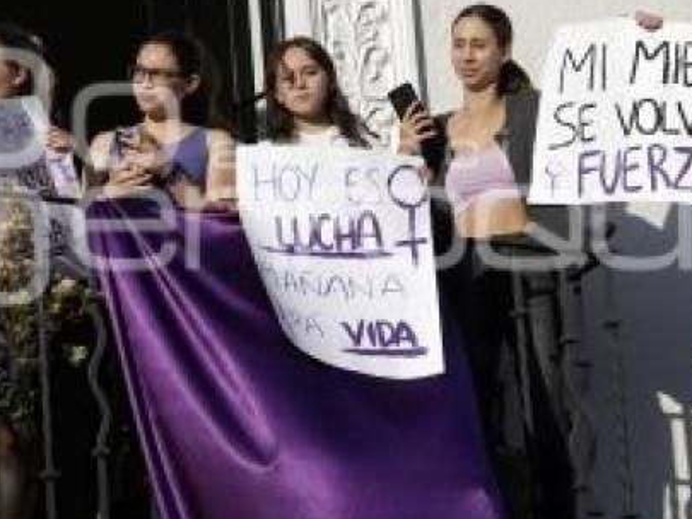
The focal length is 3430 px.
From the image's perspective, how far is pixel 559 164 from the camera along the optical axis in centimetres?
1076

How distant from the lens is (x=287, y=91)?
1066cm

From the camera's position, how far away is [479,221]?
10828 millimetres

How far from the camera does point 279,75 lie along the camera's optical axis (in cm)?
1069

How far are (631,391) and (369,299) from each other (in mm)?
1772

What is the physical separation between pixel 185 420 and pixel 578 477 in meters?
1.60

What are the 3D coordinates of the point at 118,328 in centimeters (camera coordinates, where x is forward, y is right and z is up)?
(999, -66, -20)

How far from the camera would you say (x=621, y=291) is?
463 inches

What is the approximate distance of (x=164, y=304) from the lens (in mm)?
10019

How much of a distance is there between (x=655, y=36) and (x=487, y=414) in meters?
1.32

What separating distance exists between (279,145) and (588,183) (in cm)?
107

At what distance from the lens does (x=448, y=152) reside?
10937 mm

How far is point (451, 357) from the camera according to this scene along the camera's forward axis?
10.3 meters

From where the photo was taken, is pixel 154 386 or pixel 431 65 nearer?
pixel 154 386

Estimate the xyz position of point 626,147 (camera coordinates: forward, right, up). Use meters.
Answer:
(10.79, 0.88, 0.35)

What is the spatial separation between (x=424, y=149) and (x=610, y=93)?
0.66 meters

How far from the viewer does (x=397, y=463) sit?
10049mm

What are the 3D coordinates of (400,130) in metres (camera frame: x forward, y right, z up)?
(10.65, 0.17, 0.40)

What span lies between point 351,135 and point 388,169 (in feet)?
1.28
